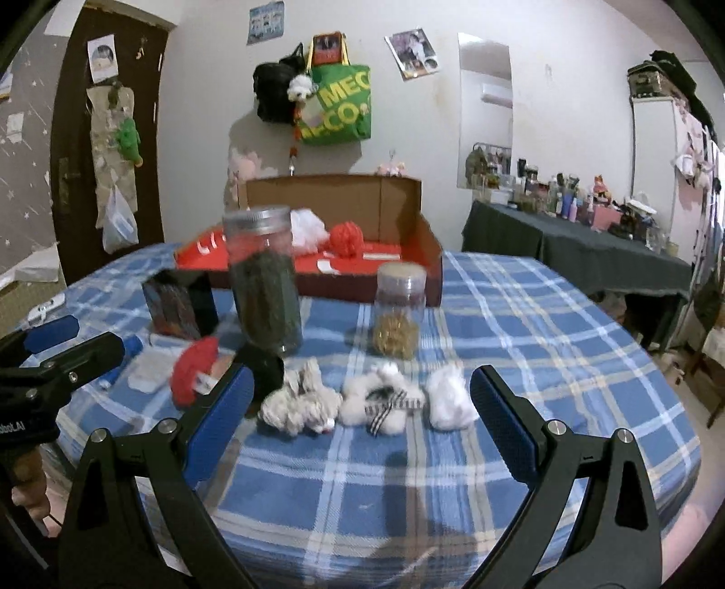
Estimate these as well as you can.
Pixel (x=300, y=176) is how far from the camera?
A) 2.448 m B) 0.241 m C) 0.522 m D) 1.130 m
C) 0.522 m
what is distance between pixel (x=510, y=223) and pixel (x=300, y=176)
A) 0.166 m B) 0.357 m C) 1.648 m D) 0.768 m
D) 0.768 m
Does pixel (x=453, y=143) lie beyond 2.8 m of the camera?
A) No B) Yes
A) No
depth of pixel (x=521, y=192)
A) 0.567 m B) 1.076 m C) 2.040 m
B) 1.076 m
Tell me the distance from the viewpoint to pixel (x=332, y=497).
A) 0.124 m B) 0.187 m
A) 0.124 m
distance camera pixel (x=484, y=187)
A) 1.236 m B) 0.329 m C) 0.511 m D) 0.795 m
A) 1.236 m
